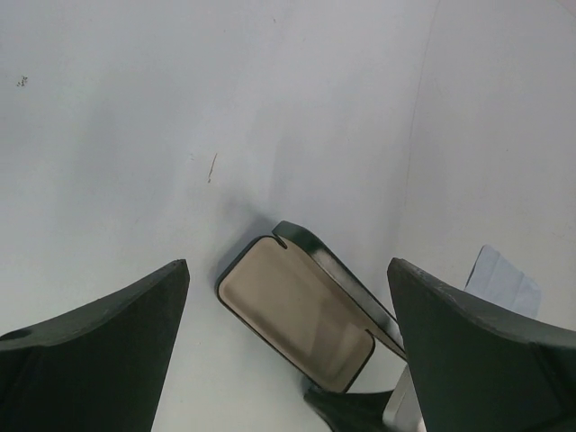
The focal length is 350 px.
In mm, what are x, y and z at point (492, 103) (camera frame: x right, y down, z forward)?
(246, -141, 425)

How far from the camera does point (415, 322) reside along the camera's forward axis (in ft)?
0.390

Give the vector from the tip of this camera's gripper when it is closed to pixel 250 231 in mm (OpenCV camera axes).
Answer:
(-33, -7, 152)

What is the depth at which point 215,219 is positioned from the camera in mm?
289

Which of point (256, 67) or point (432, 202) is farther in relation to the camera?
point (432, 202)

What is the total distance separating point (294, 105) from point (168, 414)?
0.279 m

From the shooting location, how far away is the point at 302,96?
321mm

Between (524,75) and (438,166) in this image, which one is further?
(524,75)

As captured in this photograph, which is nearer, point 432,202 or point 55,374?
point 55,374

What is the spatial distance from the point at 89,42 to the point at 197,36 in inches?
3.11

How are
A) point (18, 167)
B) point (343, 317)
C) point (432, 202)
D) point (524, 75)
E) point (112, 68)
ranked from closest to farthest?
point (18, 167)
point (112, 68)
point (343, 317)
point (432, 202)
point (524, 75)

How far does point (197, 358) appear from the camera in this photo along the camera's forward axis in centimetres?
28.4

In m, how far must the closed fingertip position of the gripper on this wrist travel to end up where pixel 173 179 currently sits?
0.162

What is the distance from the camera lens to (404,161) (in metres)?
0.369

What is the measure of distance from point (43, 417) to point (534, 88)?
1.886 feet

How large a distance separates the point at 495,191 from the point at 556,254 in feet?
0.497

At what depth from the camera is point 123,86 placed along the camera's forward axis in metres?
0.260

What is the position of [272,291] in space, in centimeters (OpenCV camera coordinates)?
(-1.7, 6.4, 30.9)

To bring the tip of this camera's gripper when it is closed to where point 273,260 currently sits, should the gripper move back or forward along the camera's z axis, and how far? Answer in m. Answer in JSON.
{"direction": "forward", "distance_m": 0.160}

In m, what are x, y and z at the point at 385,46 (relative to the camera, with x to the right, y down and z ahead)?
(0.097, -0.177, 0.358)

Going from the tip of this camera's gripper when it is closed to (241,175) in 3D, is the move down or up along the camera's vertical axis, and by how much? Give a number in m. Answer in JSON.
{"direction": "up", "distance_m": 0.055}

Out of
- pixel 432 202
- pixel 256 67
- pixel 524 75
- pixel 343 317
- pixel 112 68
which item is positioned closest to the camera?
pixel 112 68

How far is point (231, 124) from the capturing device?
0.964ft

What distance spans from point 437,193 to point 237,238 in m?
0.232

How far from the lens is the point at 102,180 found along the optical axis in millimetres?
255

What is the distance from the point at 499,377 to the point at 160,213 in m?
0.249

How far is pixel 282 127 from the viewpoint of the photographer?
1.025 ft
